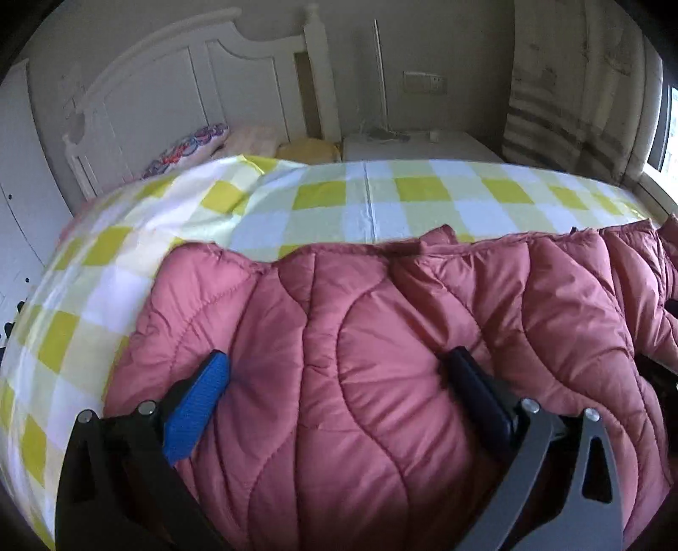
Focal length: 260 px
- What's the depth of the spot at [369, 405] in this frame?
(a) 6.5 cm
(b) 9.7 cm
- (b)
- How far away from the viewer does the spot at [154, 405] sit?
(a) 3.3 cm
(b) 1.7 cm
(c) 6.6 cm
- (c)
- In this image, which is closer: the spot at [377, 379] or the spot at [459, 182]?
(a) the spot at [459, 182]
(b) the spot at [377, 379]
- (b)
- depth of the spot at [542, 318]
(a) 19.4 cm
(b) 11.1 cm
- (b)
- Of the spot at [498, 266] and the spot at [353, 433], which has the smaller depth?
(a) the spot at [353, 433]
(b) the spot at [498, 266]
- (a)
